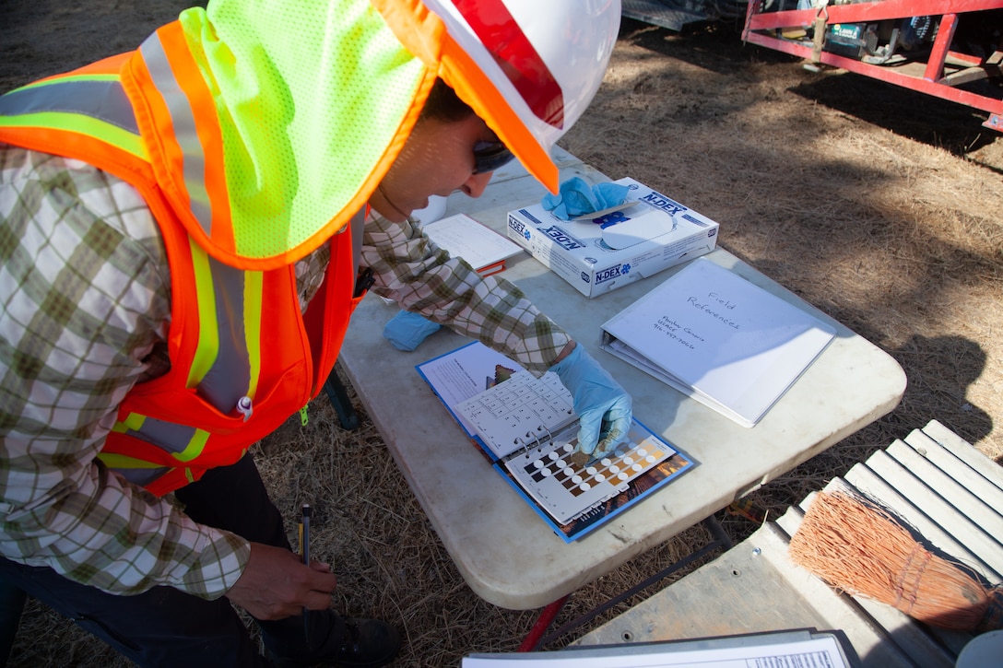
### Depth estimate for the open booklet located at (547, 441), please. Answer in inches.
38.7

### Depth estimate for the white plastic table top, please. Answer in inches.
38.8

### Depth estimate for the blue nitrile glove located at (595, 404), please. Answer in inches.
37.5

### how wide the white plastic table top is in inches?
27.0

